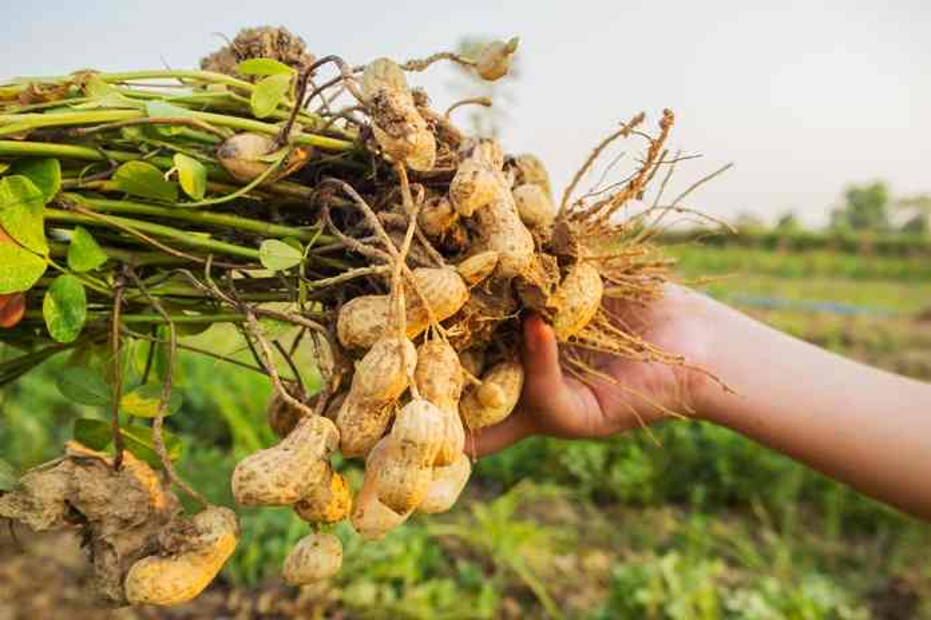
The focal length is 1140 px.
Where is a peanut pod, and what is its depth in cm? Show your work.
Position in the image: (375, 394)
Edges: (345, 456), (400, 340)
Span in the image = sqrt((400 - 345)**2 + (456 - 340)**2) = 128 px
Real span ~ 3.8 cm
Depth = focal length * real span / span in the image = 1140 * 3.8 / 128 = 33.8 cm
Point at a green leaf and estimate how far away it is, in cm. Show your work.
Position in the image: (64, 307)
Edges: (63, 341), (67, 274)
Span in the image = sqrt((67 - 63)**2 + (341 - 274)**2) = 67 px
Real span ~ 2.1 cm
Depth = focal length * real span / span in the image = 1140 * 2.1 / 67 = 35.7 cm
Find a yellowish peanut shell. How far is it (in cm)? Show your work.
Position in the image: (377, 307)
Edges: (337, 333), (464, 283)
Span in the image = sqrt((464 - 337)**2 + (333 - 283)**2) = 136 px
Real span ~ 4.2 cm
Depth = focal length * real span / span in the image = 1140 * 4.2 / 136 = 35.2 cm
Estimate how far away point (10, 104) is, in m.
0.361
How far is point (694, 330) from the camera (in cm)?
52.4
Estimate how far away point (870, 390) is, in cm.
51.9
